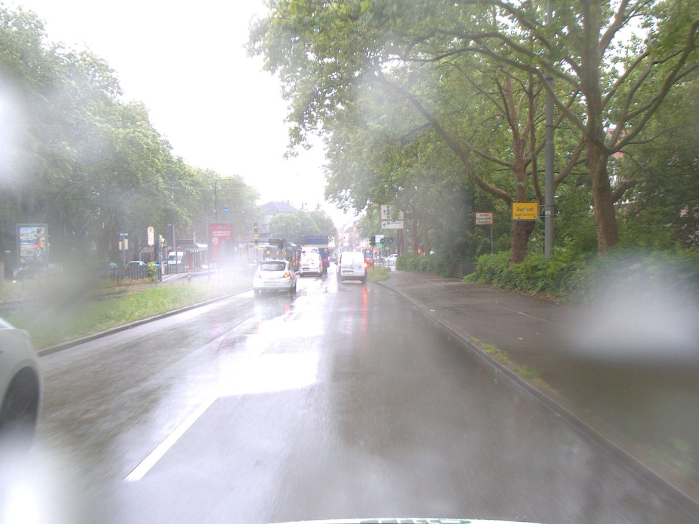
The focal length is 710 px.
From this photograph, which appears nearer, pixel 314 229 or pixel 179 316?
pixel 179 316

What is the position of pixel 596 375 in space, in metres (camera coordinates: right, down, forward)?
(2.99, 1.31, 8.43)

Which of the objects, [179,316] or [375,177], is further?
[375,177]

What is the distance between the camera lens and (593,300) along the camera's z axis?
1835 cm

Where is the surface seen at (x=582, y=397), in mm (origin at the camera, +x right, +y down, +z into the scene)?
(2435, 1352, 7288)

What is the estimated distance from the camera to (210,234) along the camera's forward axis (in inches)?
1400

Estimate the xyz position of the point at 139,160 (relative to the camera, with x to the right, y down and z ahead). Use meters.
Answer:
(-19.53, -9.02, 66.38)

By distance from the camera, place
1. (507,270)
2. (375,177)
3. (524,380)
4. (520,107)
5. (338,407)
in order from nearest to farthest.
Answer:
(338,407)
(524,380)
(507,270)
(520,107)
(375,177)

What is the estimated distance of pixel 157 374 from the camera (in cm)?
970

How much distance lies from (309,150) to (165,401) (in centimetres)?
2446

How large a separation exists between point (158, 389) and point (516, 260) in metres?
24.0

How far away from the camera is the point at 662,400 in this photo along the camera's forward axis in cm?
695

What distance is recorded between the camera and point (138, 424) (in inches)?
261

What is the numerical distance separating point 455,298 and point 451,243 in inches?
804

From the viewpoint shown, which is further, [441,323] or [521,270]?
[521,270]

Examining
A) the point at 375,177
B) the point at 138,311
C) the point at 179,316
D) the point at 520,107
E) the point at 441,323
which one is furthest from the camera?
the point at 375,177

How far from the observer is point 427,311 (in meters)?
20.3

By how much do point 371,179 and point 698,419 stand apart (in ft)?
135

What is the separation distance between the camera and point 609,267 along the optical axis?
16539 millimetres

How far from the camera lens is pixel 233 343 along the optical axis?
36216 millimetres

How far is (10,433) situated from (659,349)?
8836 millimetres

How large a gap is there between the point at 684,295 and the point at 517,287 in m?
15.0

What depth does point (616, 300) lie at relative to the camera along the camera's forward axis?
16955mm
